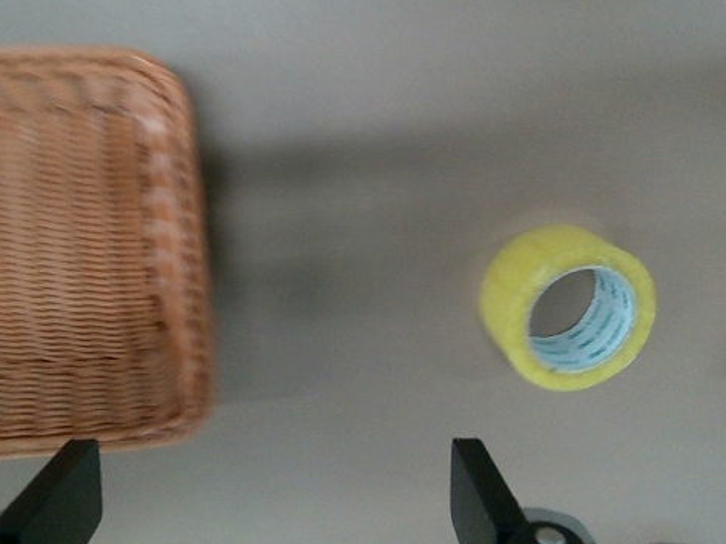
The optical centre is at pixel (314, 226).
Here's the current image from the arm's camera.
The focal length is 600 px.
Query: Roughly where is the tape relative to the camera, in cm? Use x forward, y left, z up for the axes and give x, y, z.
Result: [44.2, -20.4, -9.5]
